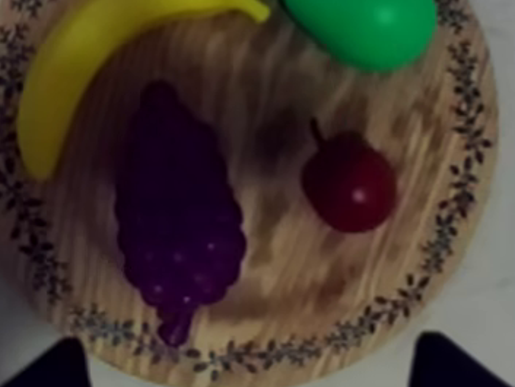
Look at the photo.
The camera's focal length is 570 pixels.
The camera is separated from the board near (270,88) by twenty-nine centimetres.
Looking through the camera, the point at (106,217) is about twenty-nine centimetres away.
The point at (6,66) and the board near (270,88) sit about fourteen centimetres from each other.
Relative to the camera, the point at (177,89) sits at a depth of twenty-eight centimetres.
